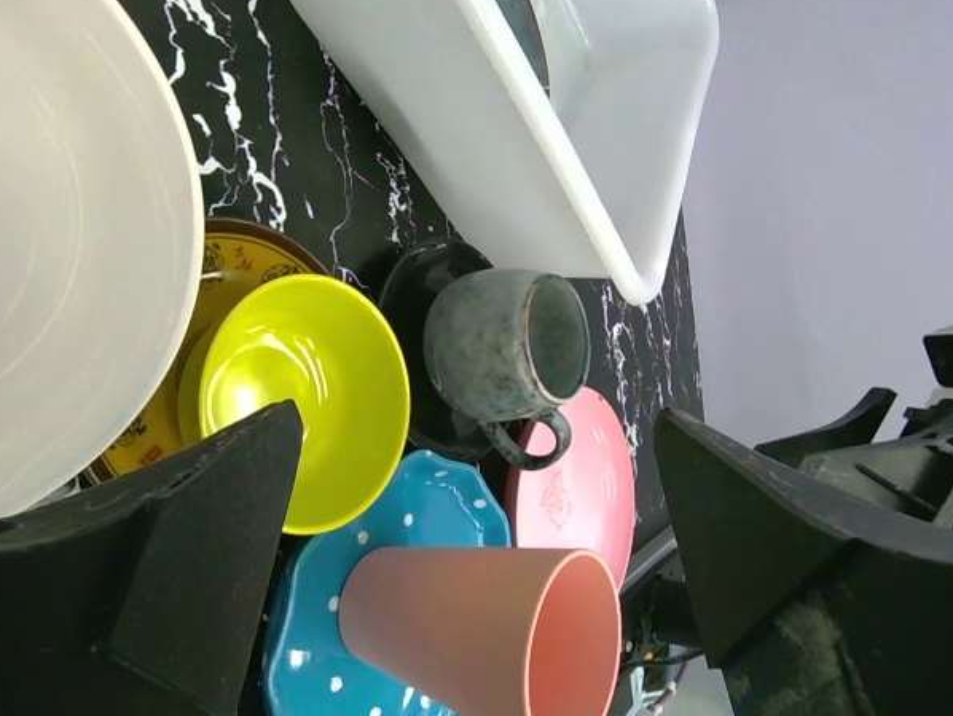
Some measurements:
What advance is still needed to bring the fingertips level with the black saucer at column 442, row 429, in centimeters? 13.0 centimeters
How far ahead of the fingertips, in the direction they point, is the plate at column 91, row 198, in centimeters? 7.8 centimeters
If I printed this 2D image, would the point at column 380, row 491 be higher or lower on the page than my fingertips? lower
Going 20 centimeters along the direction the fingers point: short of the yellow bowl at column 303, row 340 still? no
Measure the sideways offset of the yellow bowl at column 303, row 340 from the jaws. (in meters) left by 0.091 meters
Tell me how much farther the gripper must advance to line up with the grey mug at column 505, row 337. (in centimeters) 14.3 centimeters
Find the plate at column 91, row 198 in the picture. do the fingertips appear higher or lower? lower
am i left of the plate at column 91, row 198 no
